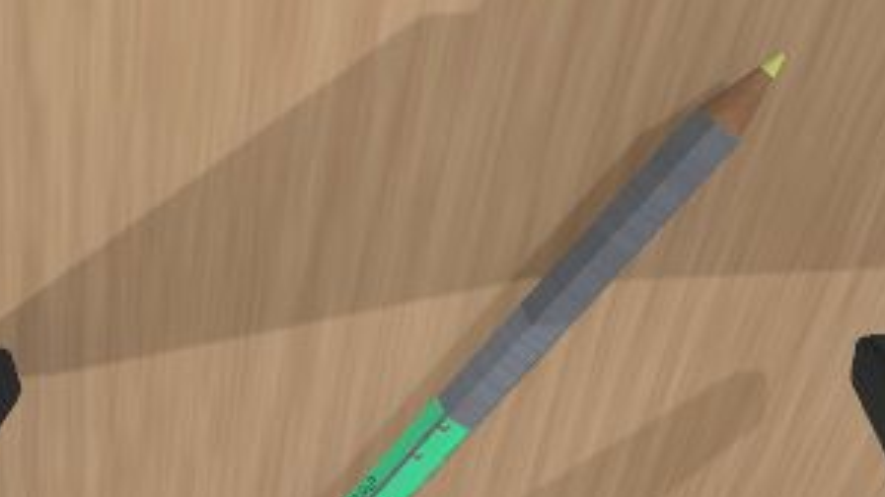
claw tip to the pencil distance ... 12mm.
